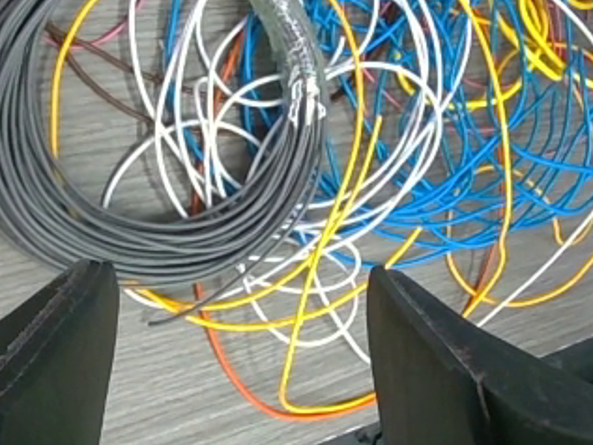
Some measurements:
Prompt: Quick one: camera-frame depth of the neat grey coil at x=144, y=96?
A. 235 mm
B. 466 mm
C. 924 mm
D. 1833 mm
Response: A

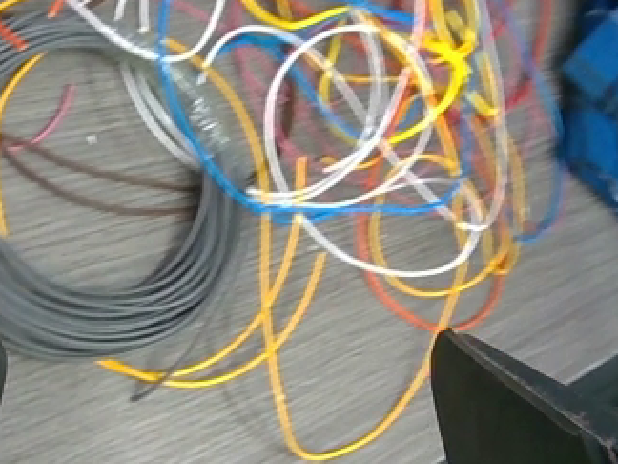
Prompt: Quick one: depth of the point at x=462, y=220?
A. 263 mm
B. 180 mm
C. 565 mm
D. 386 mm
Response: D

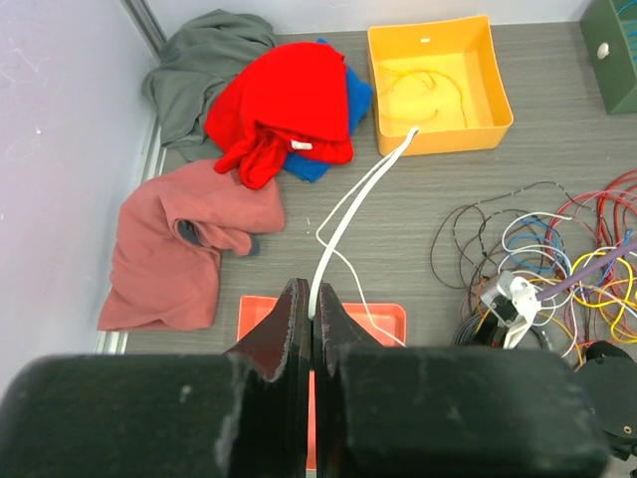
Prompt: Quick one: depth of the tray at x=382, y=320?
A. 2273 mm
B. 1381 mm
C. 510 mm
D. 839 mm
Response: C

